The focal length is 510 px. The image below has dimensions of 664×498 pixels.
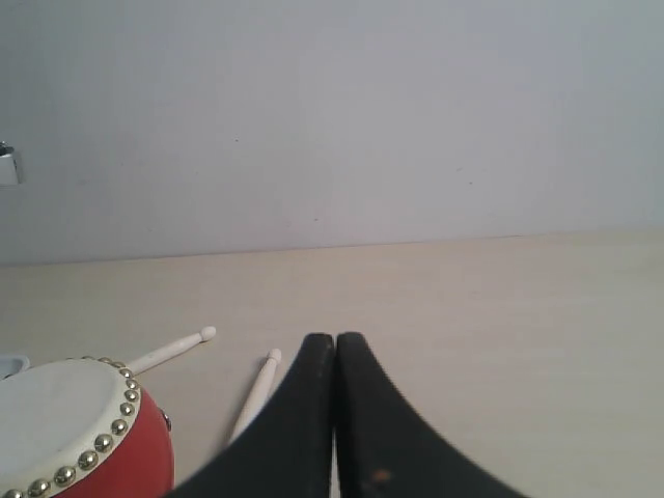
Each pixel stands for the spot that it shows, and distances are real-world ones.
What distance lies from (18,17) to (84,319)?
0.353m

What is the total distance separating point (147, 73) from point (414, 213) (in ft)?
1.206

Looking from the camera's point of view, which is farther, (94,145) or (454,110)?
(94,145)

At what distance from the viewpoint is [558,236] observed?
659 mm

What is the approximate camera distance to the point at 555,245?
25.02 inches

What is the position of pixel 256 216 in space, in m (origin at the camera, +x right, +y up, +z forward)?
(-0.099, 0.019, 0.684)

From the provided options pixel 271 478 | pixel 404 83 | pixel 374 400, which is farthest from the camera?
pixel 404 83

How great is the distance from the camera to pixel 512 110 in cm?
59.6

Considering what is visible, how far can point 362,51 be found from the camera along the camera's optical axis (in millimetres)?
577

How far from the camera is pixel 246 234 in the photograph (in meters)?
0.699

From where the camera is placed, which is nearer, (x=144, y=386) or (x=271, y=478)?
(x=271, y=478)

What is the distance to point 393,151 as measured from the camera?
62.9 cm

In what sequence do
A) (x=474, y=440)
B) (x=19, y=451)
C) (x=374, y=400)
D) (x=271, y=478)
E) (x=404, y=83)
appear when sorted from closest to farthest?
(x=271, y=478), (x=374, y=400), (x=19, y=451), (x=474, y=440), (x=404, y=83)

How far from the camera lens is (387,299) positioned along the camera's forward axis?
1.835 feet

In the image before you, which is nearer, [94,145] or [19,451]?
[19,451]

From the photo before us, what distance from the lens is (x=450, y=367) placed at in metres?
0.445

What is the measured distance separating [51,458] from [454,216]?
52.2 cm

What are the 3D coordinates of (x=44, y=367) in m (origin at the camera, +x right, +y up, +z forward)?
(-0.182, -0.088, 0.329)

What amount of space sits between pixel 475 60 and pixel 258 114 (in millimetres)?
257

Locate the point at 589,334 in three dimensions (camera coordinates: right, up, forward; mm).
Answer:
(235, -95, 469)

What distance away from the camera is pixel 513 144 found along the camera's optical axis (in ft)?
2.017

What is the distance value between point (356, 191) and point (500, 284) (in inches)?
8.29

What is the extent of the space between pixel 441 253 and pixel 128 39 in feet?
1.477
